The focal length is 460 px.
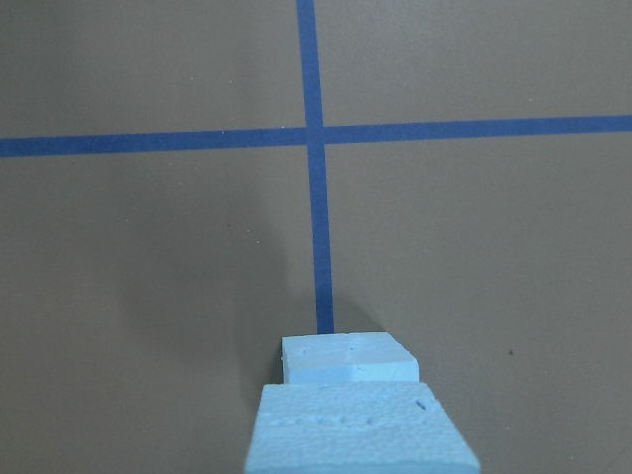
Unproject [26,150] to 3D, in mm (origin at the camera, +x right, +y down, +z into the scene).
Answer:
(-155, -46, 248)

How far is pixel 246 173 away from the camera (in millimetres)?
261

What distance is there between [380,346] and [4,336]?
201 millimetres

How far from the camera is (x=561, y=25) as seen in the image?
27.8 centimetres

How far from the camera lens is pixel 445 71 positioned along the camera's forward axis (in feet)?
0.889

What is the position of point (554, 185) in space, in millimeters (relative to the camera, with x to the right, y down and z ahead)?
(144, -31, 280)

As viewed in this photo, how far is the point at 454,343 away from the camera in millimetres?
276

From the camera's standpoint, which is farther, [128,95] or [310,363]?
[128,95]

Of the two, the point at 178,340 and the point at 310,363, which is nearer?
the point at 310,363

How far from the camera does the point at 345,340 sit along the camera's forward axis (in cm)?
25.3

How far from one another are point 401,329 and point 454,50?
0.166m

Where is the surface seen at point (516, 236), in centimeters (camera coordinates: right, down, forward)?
(12.0, 0.0, 27.9)

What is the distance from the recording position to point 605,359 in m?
0.287

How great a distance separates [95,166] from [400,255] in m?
0.177

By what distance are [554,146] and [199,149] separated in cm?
20.9

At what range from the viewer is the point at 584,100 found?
28.1cm

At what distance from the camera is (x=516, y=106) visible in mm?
276

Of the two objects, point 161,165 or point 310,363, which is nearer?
point 310,363

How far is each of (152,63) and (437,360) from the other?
23.4cm

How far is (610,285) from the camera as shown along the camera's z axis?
0.286 meters

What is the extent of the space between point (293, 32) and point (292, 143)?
62 mm
